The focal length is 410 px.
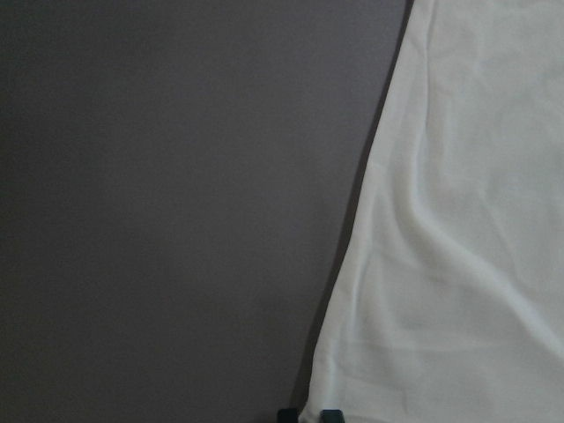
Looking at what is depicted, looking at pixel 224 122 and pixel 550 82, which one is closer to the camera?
pixel 224 122

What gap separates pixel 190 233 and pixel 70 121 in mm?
62

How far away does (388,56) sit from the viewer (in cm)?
18.0

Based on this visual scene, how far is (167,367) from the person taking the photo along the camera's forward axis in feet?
0.501

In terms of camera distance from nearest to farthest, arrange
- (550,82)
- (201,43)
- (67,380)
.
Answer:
(67,380) → (201,43) → (550,82)

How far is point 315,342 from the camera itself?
6.41 inches

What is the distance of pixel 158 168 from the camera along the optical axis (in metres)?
0.159

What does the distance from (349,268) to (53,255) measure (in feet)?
0.369

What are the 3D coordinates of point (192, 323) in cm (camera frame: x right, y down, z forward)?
(-3.4, 4.2, 15.6)

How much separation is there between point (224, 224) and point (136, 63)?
2.85 inches

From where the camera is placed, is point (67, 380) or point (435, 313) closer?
point (67, 380)

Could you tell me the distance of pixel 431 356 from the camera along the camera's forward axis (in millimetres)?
166

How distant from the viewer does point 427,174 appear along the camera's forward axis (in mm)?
176

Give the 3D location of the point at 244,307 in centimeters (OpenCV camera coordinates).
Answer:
(-1.5, 3.7, 15.9)

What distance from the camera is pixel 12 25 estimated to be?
15.6 centimetres

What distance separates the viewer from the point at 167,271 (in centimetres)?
15.6

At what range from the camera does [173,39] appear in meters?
0.165

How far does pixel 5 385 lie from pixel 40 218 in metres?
0.060

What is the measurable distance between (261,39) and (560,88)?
5.55 inches

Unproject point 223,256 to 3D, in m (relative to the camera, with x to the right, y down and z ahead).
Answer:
(-0.023, 0.016, 0.160)

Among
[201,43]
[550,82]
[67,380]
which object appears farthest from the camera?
[550,82]
